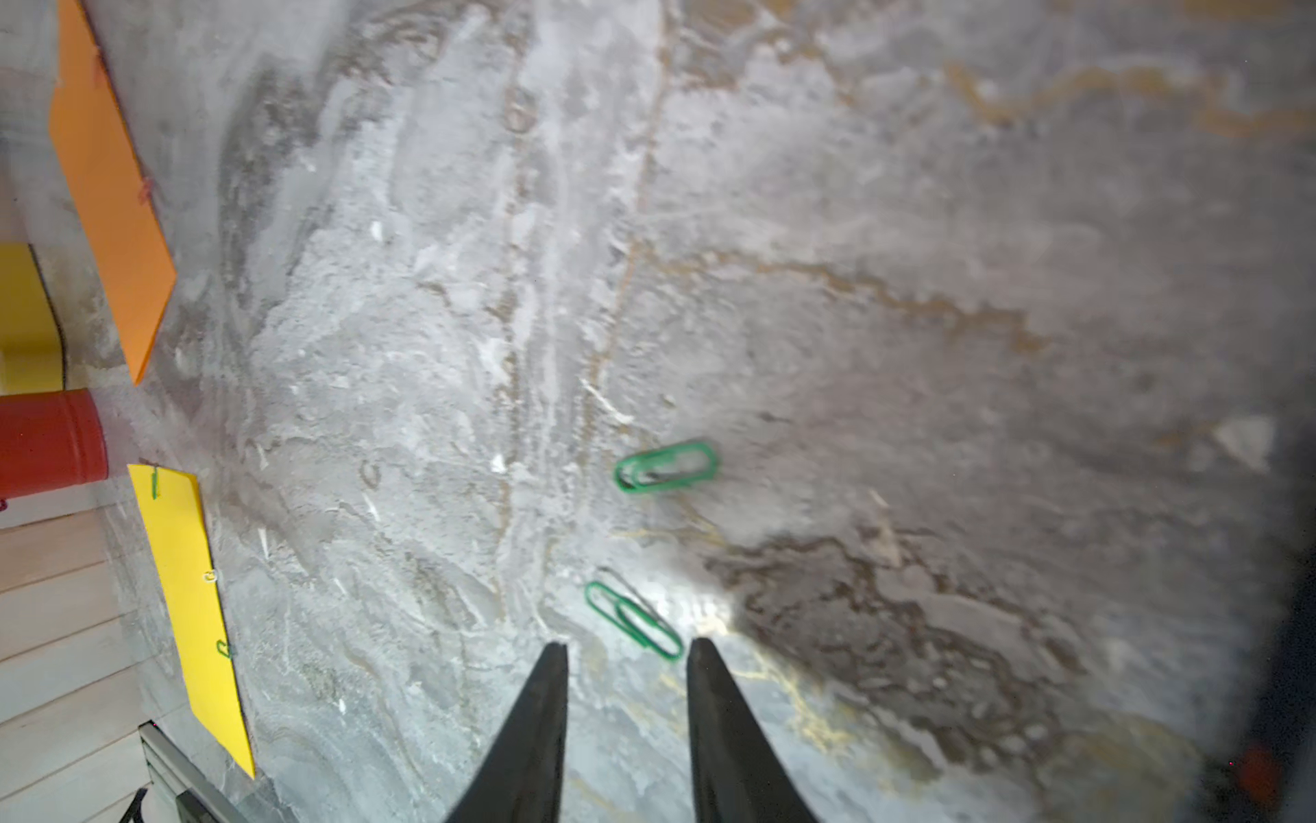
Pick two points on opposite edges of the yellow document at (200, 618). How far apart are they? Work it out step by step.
True size ~ 22.1 cm
Endpoints: (161, 468), (238, 764)
Size in the image = sqrt((238 - 161)**2 + (764 - 468)**2) = 306 px
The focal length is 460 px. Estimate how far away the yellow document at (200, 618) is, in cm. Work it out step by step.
Depth = focal length * true size / size in the image = 460 * 22.1 / 306 = 33.2 cm
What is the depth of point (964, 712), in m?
0.082
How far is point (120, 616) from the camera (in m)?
0.573
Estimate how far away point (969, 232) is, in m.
0.072
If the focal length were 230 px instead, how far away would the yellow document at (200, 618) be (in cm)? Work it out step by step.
Depth = focal length * true size / size in the image = 230 * 22.1 / 306 = 16.6 cm
